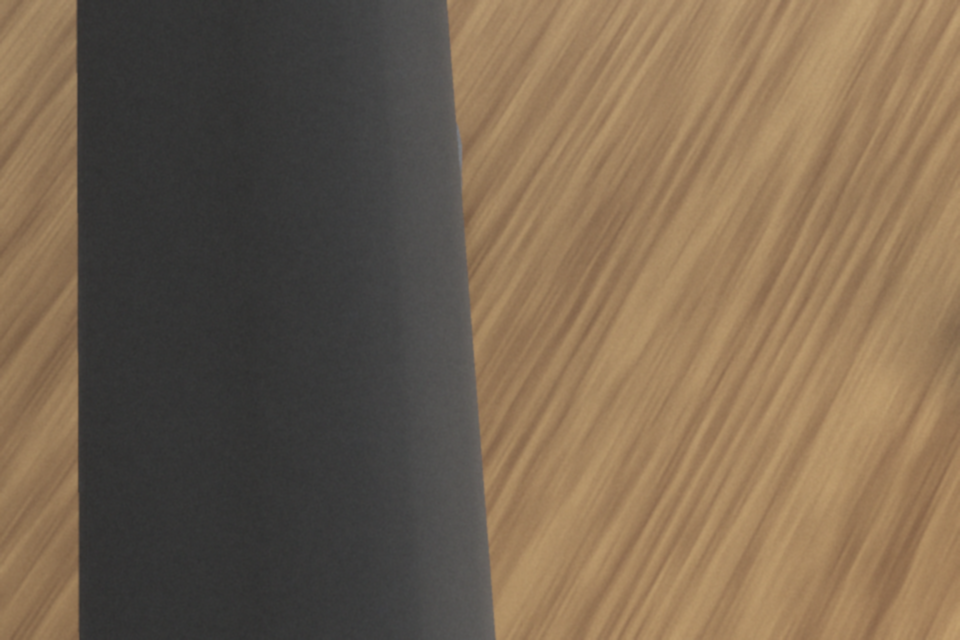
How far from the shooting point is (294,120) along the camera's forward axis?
14.15 inches

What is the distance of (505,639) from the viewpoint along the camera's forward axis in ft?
3.02

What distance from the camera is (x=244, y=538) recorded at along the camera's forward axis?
0.33 metres

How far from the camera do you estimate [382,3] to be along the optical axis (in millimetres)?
375

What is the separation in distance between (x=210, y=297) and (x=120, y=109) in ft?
0.12

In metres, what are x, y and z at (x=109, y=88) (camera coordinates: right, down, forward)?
(-0.055, -0.034, 0.373)

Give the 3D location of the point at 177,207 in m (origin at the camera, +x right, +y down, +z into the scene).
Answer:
(-0.042, -0.016, 0.356)

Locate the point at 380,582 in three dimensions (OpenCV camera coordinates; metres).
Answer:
(-0.013, 0.035, 0.334)

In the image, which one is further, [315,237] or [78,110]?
[78,110]

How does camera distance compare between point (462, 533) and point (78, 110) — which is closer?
point (462, 533)

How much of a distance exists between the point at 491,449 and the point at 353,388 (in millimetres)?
615

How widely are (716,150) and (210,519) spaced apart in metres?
0.71

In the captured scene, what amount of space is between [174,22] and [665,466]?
604 millimetres

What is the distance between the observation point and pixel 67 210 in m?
1.01

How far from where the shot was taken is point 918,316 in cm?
98.6

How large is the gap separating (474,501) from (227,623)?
45 millimetres

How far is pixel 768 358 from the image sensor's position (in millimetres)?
977

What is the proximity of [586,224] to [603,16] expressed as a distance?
0.10 meters

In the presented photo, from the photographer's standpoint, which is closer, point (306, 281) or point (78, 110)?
point (306, 281)

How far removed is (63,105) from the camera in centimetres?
103.3

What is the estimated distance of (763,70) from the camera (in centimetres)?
104.2
